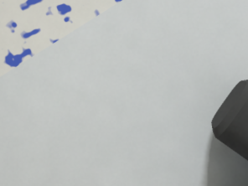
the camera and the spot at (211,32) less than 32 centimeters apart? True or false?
True

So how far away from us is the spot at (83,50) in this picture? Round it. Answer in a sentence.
I'd say 22 centimeters.

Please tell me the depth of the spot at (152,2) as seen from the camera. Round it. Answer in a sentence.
The spot at (152,2) sits about 21 centimeters away.

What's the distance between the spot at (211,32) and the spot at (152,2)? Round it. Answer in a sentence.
They're about 3 centimeters apart.

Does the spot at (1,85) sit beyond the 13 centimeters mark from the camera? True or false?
True

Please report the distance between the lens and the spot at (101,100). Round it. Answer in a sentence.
It's about 22 centimeters away.

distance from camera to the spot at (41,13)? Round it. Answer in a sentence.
The spot at (41,13) sits about 22 centimeters away.

